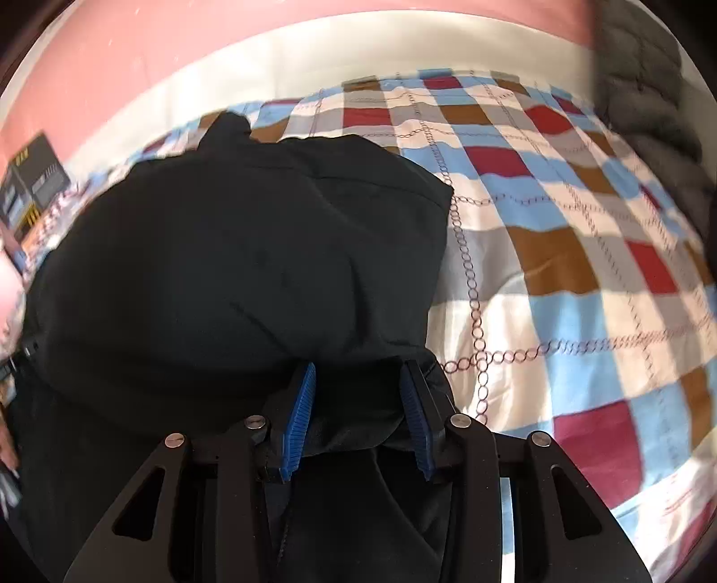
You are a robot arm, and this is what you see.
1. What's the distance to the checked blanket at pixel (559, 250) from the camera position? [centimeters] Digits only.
17.1
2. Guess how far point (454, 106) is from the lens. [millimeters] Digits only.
330
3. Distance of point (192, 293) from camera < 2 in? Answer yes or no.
no
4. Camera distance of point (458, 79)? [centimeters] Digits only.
36.6
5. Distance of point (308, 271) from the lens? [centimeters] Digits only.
11.9
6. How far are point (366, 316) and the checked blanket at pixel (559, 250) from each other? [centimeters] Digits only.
17.0
